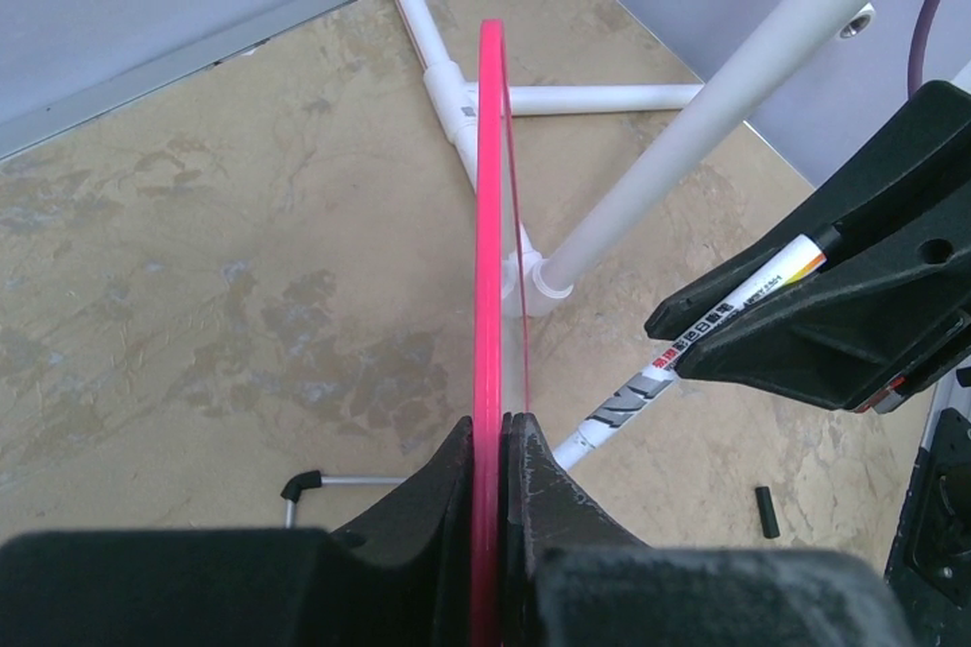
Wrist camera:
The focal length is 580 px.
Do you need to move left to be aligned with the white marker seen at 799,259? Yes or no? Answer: No
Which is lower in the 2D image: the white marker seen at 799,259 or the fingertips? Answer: The fingertips
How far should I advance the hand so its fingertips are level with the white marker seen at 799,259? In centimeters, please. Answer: 5.0cm
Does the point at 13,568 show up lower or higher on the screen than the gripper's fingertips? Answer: Lower
